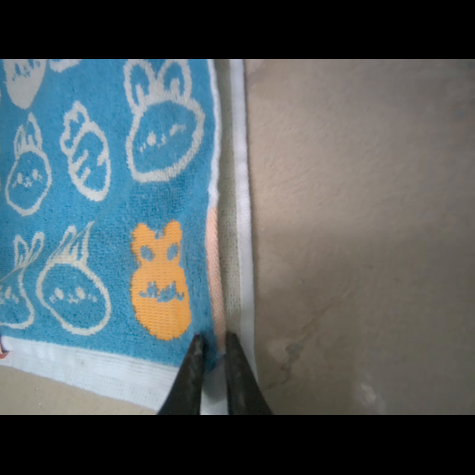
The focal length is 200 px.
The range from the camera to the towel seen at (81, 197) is 125 mm.
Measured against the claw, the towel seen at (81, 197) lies left.
